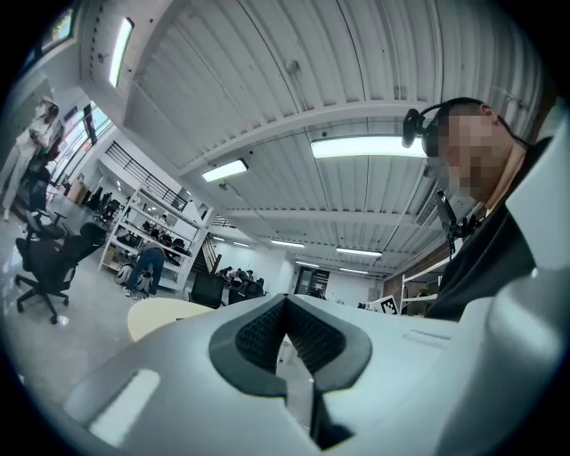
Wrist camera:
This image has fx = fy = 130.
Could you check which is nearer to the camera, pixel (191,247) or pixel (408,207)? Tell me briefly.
Should be pixel (408,207).
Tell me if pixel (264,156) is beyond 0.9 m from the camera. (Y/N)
Y.
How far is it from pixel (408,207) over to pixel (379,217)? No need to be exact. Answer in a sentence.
I'd say 0.6 m.
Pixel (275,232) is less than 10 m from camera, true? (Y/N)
Y.
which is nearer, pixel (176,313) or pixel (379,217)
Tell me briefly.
Pixel (176,313), I think.
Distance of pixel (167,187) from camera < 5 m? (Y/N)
N.
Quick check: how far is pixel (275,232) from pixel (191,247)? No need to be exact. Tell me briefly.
Around 2.8 m, point to point.
